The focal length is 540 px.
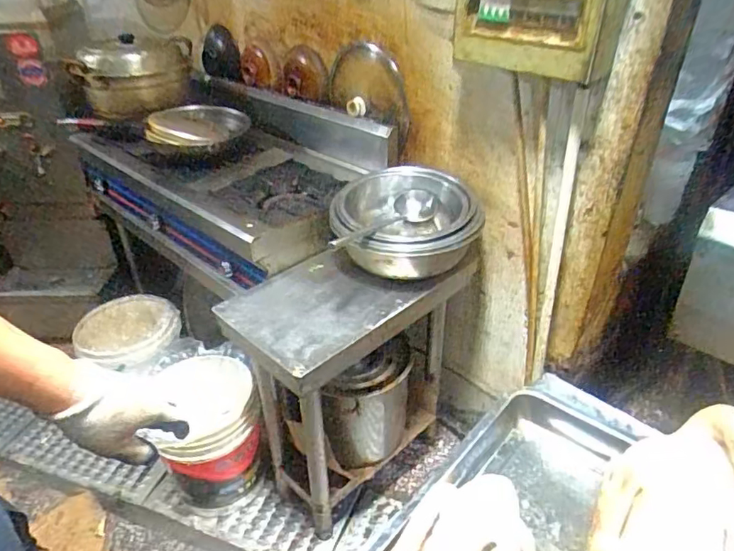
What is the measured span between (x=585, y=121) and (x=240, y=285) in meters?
0.900

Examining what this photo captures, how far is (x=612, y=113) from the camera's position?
1093 mm

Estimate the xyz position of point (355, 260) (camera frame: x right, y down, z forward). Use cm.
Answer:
(-2.7, -3.4, 124.9)

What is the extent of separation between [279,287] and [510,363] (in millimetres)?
730

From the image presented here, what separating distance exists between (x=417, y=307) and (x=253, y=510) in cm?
79.0

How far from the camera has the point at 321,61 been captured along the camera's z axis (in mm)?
1654

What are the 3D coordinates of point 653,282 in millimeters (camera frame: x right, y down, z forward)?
(822, 19, 1547)

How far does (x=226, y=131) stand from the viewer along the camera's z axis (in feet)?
5.384

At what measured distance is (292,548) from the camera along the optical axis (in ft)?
4.654

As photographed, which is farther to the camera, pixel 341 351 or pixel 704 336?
pixel 704 336

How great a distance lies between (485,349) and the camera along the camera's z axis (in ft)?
5.282

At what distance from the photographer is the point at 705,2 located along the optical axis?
1555 millimetres

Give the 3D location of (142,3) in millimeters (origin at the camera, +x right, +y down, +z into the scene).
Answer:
(-827, -1000, 1985)

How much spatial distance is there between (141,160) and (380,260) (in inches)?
33.68

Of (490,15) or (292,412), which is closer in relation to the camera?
(490,15)

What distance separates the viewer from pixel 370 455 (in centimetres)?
155.4

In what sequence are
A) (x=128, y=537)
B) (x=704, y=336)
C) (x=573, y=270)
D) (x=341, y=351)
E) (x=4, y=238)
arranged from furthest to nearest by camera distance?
(x=4, y=238)
(x=704, y=336)
(x=128, y=537)
(x=573, y=270)
(x=341, y=351)

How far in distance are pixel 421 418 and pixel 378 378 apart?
0.328 metres

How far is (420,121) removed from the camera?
4.837 feet

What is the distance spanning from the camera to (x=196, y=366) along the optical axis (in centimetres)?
151.5

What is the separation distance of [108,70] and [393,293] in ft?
3.954

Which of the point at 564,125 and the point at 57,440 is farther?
the point at 57,440

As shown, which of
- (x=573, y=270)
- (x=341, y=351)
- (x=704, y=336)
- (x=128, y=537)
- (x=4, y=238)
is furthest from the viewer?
(x=4, y=238)
